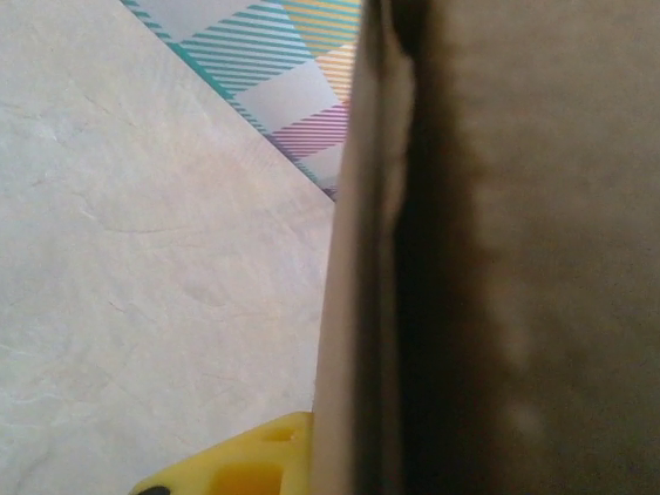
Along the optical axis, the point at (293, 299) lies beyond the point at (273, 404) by 3.9 in.
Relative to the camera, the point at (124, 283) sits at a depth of 8.5 in.
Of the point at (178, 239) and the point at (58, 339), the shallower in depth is the point at (58, 339).
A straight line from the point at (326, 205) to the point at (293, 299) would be 9.9 in long.
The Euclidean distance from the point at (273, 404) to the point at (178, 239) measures 5.4 in.
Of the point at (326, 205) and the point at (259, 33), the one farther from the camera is the point at (326, 205).
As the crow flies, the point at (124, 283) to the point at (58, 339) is 1.9 in.
